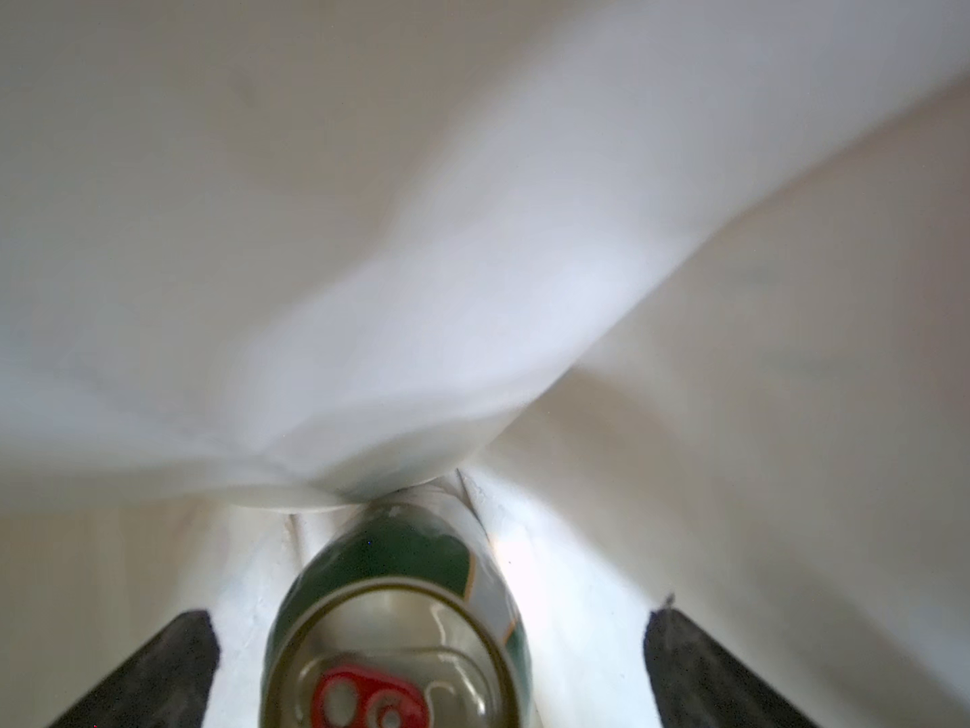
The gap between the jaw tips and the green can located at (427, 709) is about 14 mm.
